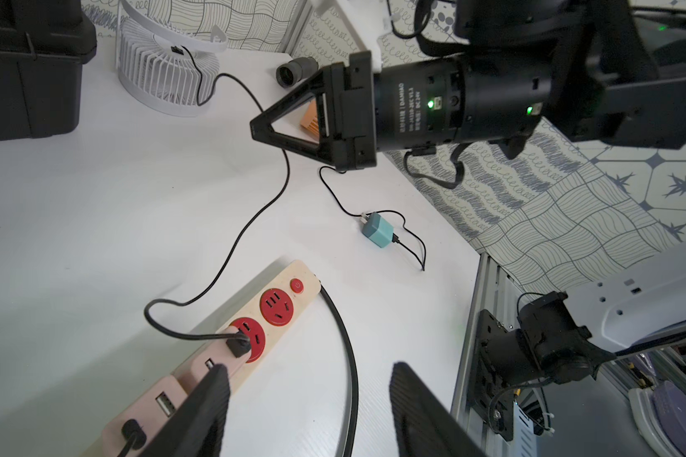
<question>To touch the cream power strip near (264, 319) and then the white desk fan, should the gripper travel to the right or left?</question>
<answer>Left.</answer>
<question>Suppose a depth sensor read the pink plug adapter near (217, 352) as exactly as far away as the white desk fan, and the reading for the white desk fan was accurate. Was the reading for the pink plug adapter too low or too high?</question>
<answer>Too high.</answer>
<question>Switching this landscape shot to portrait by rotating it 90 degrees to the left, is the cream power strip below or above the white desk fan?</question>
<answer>Above.</answer>
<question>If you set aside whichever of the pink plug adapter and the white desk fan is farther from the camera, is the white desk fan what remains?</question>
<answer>No.</answer>
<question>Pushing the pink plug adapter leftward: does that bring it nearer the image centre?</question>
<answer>No.</answer>
